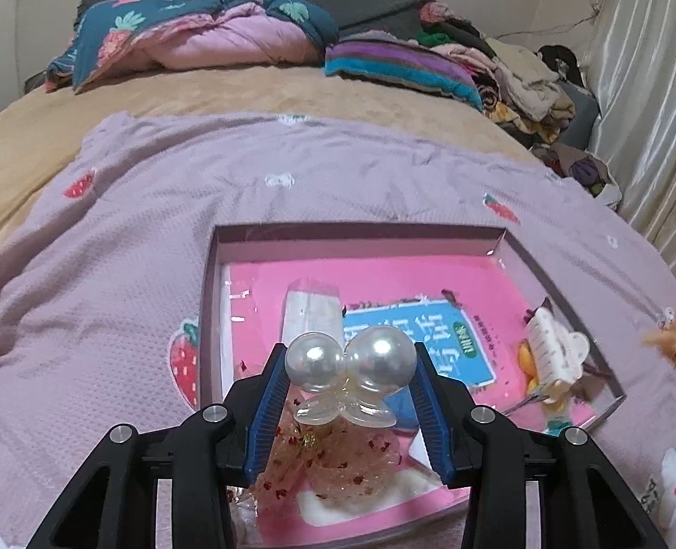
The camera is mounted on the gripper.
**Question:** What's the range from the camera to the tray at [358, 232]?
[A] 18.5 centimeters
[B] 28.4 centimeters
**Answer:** B

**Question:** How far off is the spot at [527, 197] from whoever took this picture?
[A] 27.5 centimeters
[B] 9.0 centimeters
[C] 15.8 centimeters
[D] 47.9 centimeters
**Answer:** D

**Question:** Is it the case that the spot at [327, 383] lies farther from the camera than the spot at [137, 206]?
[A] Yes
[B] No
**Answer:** B

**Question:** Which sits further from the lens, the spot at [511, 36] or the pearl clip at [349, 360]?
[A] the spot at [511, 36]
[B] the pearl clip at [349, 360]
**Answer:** A

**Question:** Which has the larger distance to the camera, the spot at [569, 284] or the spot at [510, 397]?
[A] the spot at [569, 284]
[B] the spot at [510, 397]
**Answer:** A

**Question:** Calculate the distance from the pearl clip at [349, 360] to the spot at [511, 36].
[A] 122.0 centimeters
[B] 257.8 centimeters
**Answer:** B

